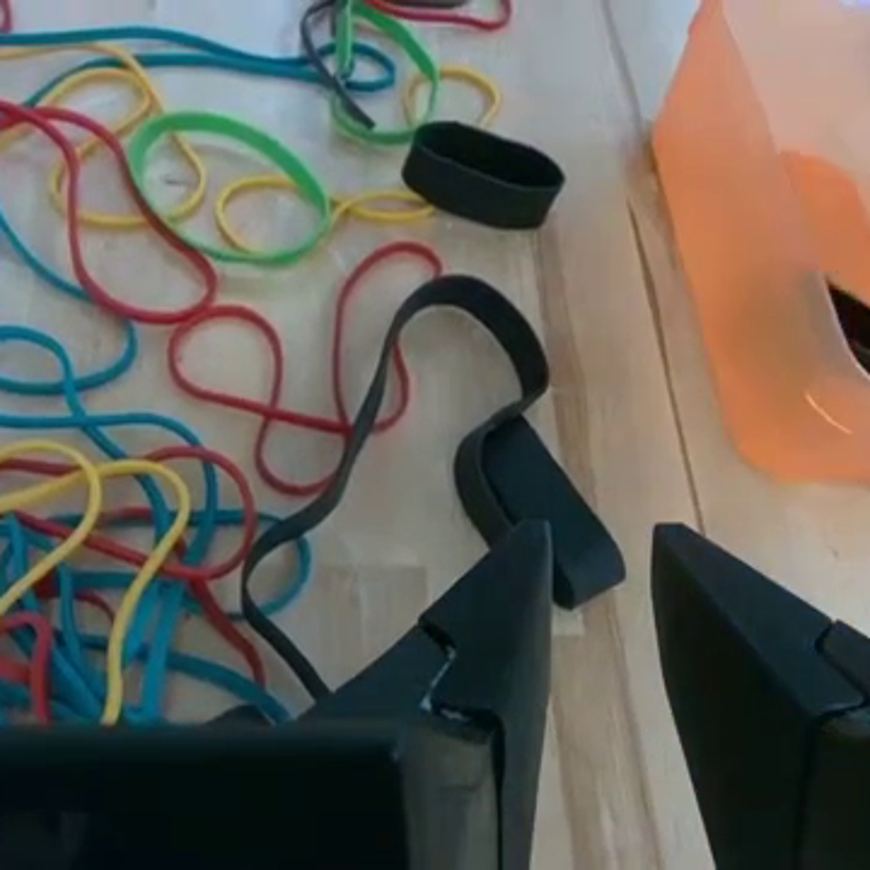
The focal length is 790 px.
Measured along the approach axis, the fingertips are short of the translucent orange bin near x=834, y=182 by 286 millimeters.
In the plane at right angles to the fingers, the tool must move to align with the translucent orange bin by 124 millimeters to the right and 35 millimeters up.
